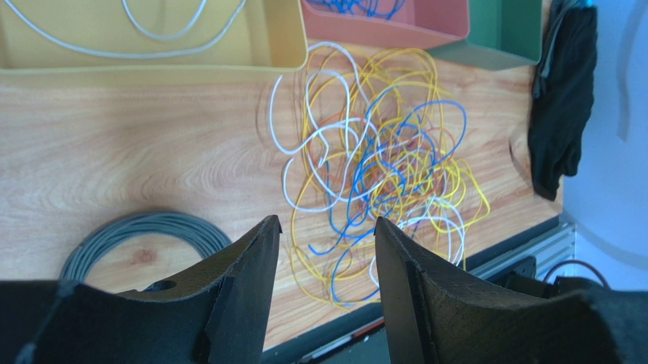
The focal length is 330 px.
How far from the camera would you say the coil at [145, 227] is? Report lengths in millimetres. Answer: That's 233 mm.
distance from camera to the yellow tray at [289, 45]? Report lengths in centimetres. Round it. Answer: About 25 cm.
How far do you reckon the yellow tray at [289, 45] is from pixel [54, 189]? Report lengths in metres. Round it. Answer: Approximately 0.19 m.
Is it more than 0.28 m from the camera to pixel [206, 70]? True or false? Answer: False
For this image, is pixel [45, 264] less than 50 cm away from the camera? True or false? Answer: True
